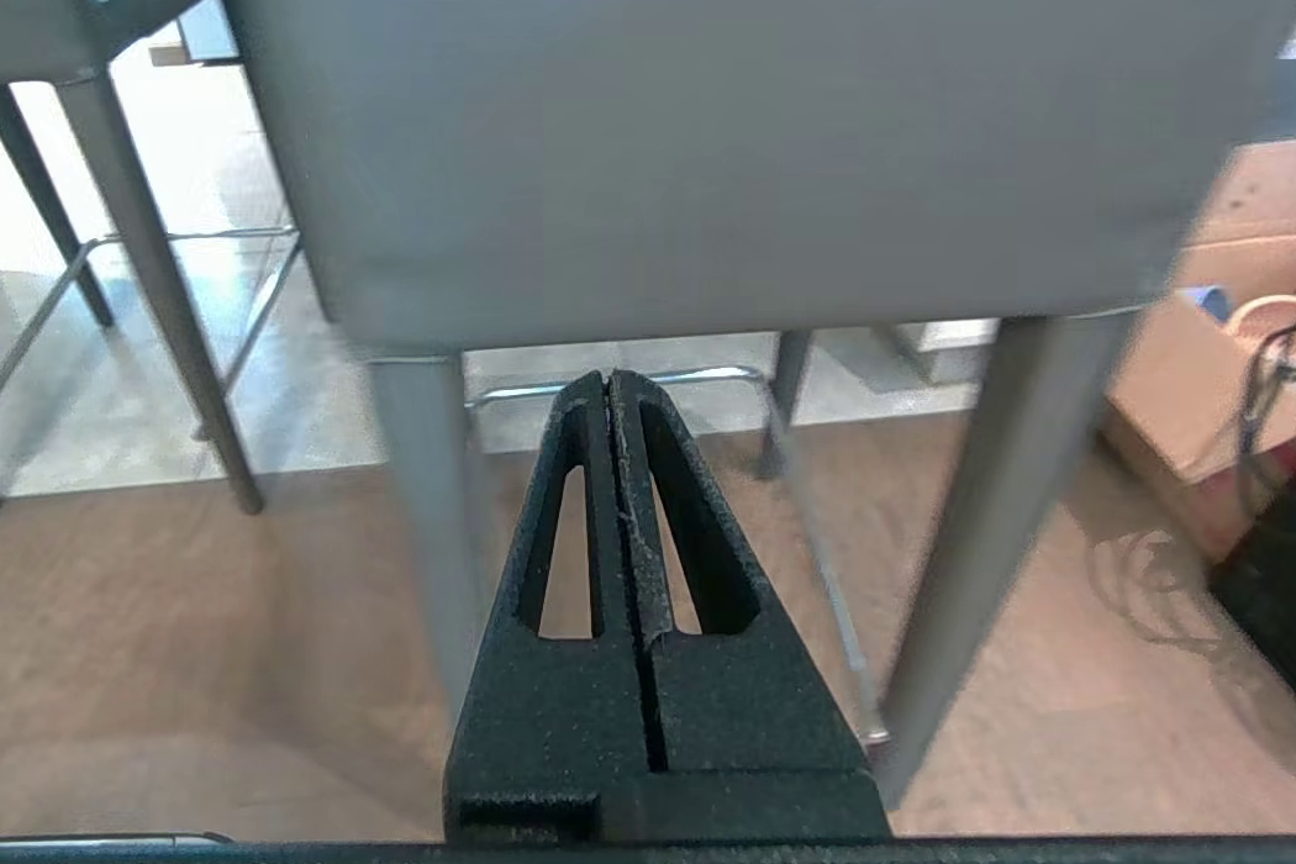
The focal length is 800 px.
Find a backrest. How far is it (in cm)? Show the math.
Position in the image: (595, 157)
Edge pixels: (279, 166), (1220, 166)
Size in pixels = 1220 - 279 = 941 px
Actual size ≈ 37.1 cm
Depth = focal length * actual size / size in pixels = 800 * 37.1 / 941 = 31.5 cm
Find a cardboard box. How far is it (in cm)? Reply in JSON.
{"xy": [1259, 247], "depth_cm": 95.0}
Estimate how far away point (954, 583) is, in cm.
49.6
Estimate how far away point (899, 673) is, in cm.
57.3
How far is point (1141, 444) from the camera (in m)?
0.948
